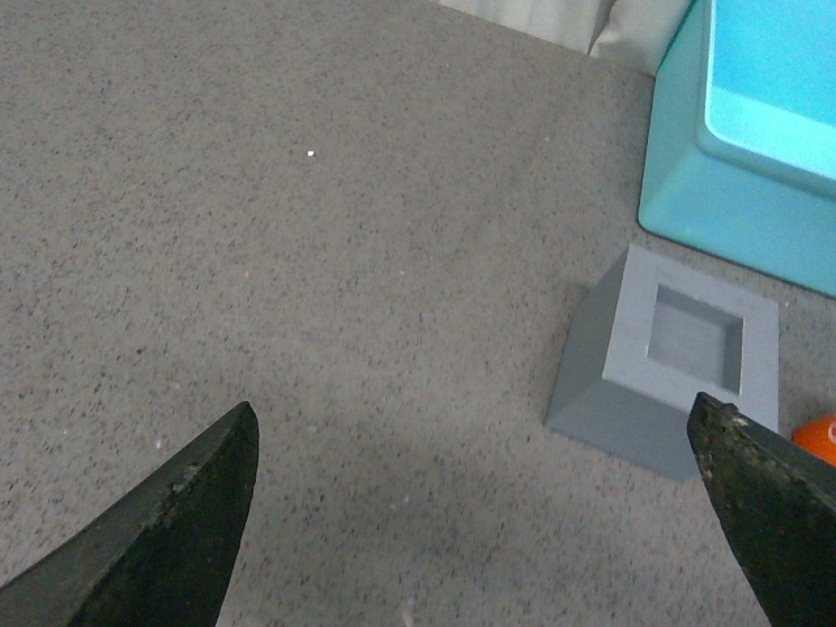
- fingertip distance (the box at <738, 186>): 33.0 cm.
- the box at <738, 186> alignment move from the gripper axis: Right 20.2 cm; down 2.6 cm.
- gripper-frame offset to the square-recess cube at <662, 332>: Right 12.3 cm; down 7.9 cm; forward 16.2 cm.
